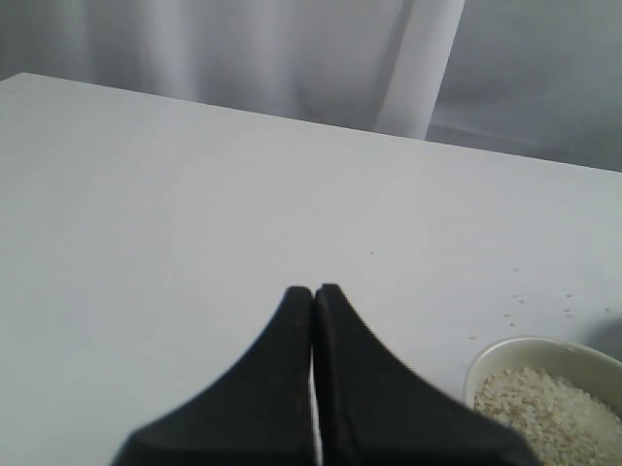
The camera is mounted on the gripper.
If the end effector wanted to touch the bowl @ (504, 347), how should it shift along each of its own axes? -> 11.8 centimetres right, 10.9 centimetres down, 14.6 centimetres forward
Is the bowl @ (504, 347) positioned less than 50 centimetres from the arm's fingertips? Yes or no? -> yes
